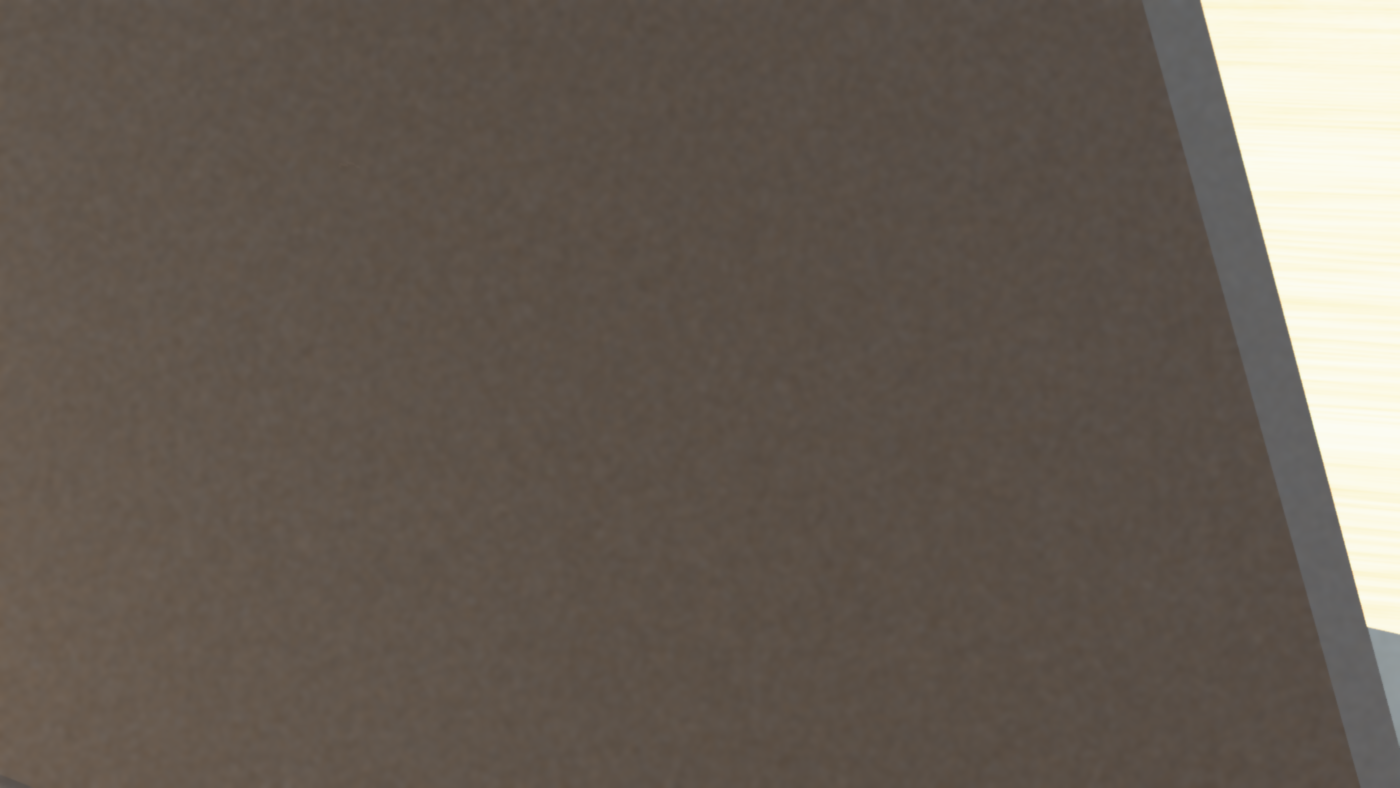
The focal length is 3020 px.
Q1. distance from point (1350, 714) to point (68, 346) (millimetres)?
A1. ~211 mm

Q2. Please report the distance between the lens and point (196, 317). Give it in millimetres.
A2. ~414 mm

Q3. Depth order question: does point (359, 780) come after point (1361, 780) going away from the camera? Write 1 for yes and 0 for no.
A3. 1

